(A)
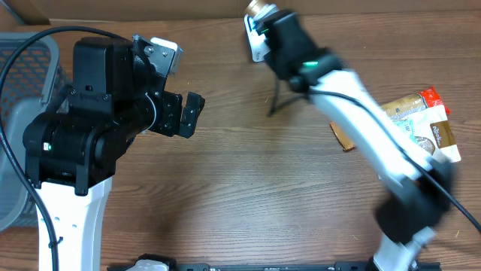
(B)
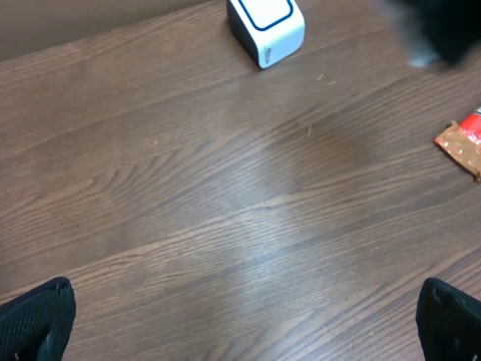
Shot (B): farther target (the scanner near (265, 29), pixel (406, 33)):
Pixel (406, 33).
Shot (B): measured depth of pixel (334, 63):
21.6 in.
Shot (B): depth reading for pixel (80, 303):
17.6 in.
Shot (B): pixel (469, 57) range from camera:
21.7 in.
